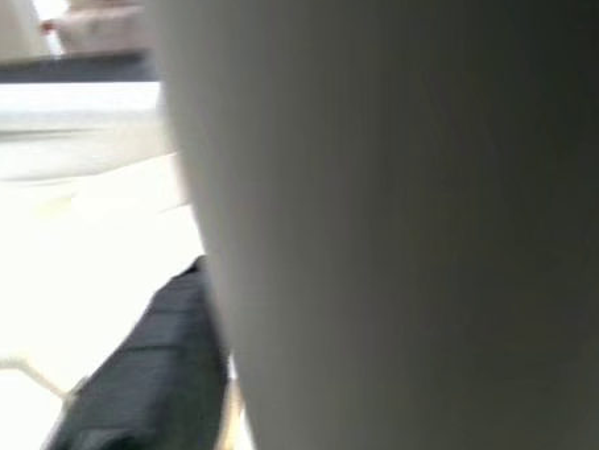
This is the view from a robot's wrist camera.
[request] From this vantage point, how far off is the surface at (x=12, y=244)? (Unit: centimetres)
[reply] about 26.4 cm
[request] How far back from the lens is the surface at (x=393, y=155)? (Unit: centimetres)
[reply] about 5.0 cm
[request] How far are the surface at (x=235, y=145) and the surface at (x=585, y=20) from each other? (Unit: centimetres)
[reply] about 3.4 cm
